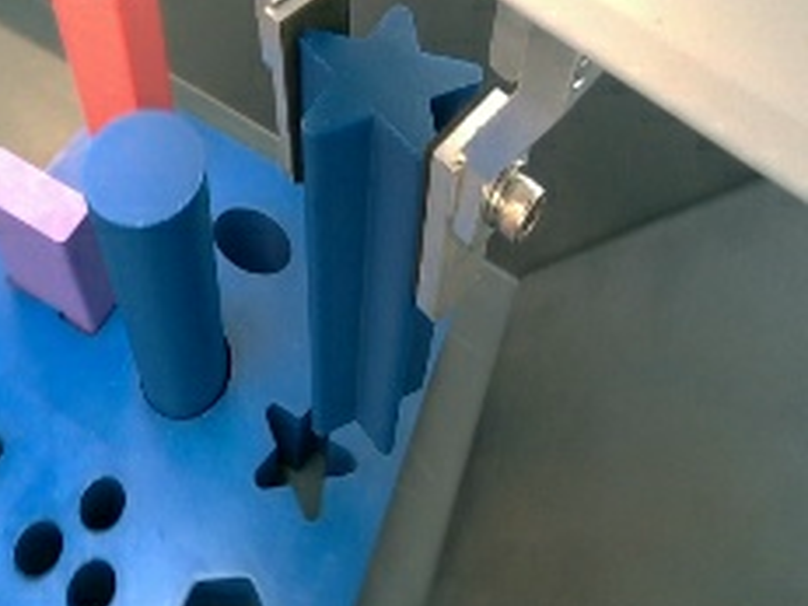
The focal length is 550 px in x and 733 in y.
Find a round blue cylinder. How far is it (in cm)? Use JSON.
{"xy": [145, 173], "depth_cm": 17.8}
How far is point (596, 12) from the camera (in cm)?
7.0
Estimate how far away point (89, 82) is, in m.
0.259
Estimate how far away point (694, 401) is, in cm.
23.5
